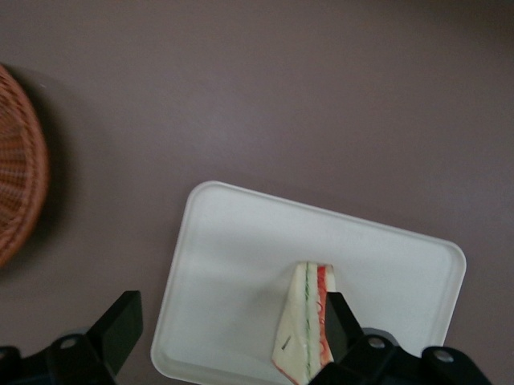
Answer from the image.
<question>Forward distance along the tool axis, fingertips to the tray seen at (243, 238), in millimetres? Reply in plain English.</question>
<answer>About 240 mm.</answer>
<question>How far forward along the approach axis does the basket seen at (14, 184) sit relative to the gripper's fingertips, in millimetres? Reply in plain English.</question>
<answer>221 mm from the fingertips.</answer>
<question>In the image from the wrist camera, what shift lines the gripper up on the basket seen at (14, 184), in millimetres? Reply in plain English.</question>
<answer>Roughly 283 mm left and 31 mm up.</answer>
